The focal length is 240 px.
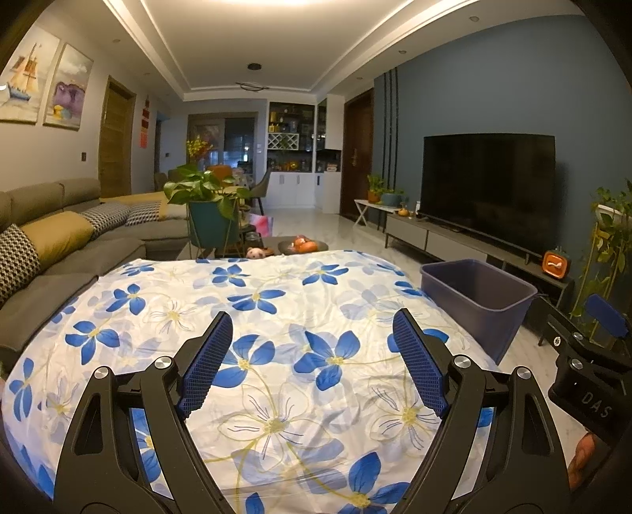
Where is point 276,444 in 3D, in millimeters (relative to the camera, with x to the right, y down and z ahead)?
(-35, 176, 167)

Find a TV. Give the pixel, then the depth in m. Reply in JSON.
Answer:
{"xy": [486, 190], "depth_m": 1.454}

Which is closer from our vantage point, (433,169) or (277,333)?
(277,333)

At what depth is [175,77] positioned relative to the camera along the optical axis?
2.673 metres

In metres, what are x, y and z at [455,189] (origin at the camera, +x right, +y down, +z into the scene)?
(1.213, -0.537, 1.776)

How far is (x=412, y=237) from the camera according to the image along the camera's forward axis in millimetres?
2096

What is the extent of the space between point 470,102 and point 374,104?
1.821 meters

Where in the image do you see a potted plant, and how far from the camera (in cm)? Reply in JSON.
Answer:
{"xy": [209, 206], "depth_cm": 63.8}

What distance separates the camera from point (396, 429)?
0.605 feet

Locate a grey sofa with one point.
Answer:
(98, 256)

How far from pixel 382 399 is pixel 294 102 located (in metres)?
5.213

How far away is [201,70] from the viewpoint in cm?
274.6

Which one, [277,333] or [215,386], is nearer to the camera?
[215,386]

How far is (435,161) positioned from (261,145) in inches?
143.35

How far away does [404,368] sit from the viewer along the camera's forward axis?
9.79 inches

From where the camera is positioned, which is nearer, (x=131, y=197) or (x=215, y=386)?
(x=215, y=386)

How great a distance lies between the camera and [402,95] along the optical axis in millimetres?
2419

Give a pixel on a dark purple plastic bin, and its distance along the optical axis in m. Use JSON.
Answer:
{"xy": [478, 293], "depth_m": 0.512}

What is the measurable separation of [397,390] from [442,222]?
2.124 metres

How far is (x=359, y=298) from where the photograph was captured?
1.267ft

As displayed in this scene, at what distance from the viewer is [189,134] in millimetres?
4062
